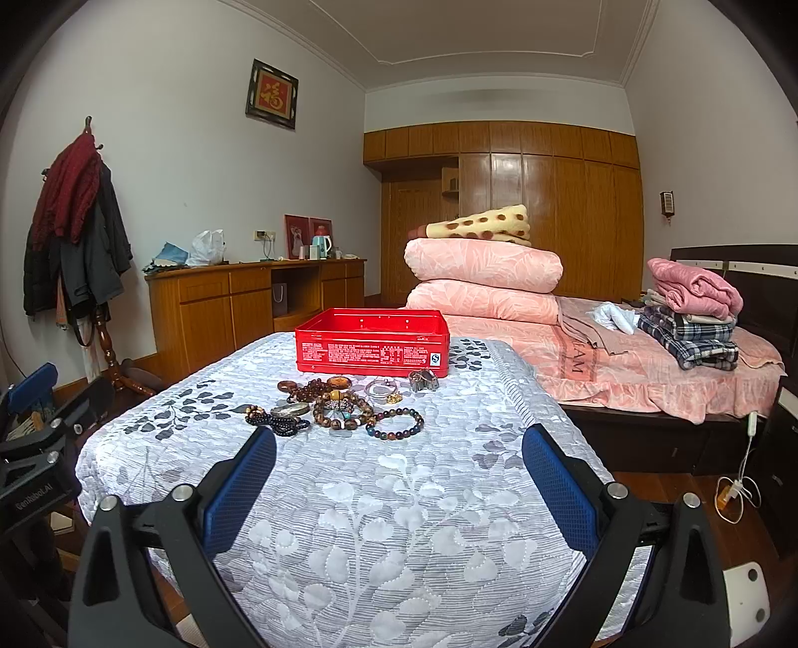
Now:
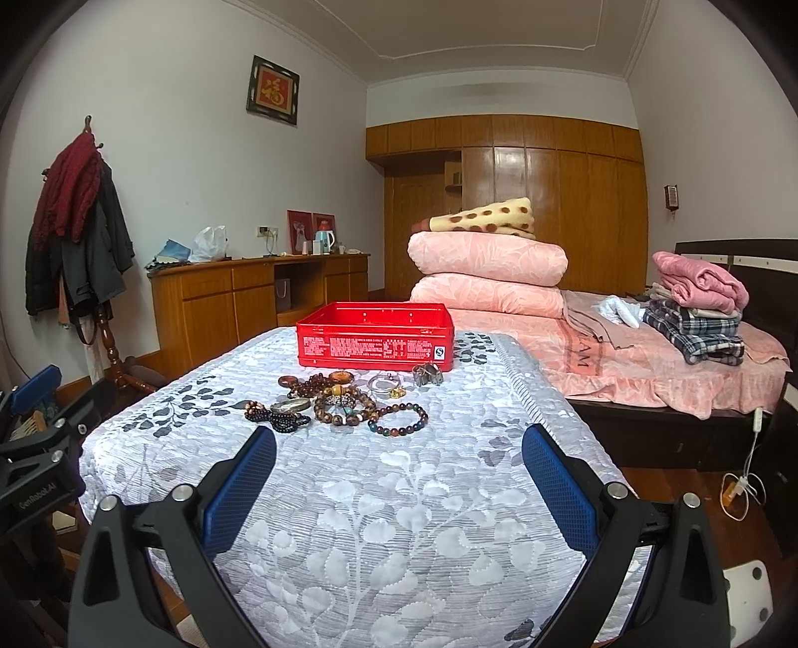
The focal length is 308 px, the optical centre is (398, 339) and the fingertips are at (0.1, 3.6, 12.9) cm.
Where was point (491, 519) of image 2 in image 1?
[484, 518]
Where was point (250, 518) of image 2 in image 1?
[252, 518]
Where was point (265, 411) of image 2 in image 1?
[265, 415]
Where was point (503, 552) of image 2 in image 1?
[497, 550]
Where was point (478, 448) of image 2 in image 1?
[472, 451]
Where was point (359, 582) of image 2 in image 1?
[358, 579]
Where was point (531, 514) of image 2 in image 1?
[524, 514]
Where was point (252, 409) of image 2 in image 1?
[253, 413]
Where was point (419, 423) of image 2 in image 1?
[415, 428]
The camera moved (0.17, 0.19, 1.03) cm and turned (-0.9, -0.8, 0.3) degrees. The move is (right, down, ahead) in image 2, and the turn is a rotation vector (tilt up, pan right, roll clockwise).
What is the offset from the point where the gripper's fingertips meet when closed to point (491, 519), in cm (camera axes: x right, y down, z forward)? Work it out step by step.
Match in image 1: (484, 518)
Lens distortion: too large to triangulate
Estimated depth ≈ 18.2 cm
Right of the camera ≈ 6.5 cm
Down from the camera ≈ 12.6 cm
From the fingertips = (right, down, depth) − fingertips = (6.5, 12.6, 18.2) − (0.1, 3.6, 12.9) = (6.4, 9.0, 5.3) cm
If I closed now, would that point be between the fingertips? no
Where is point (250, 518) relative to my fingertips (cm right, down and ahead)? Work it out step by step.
Match in image 1: (252, 518)
Lens distortion: too large to triangulate
Estimated depth ≈ 17.4 cm
Right of the camera ≈ -10.6 cm
Down from the camera ≈ 12.8 cm
From the fingertips = (right, down, depth) − fingertips = (-10.6, 12.8, 17.4) − (0.1, 3.6, 12.9) = (-10.7, 9.2, 4.5) cm
If I closed now, would that point be between the fingertips? no
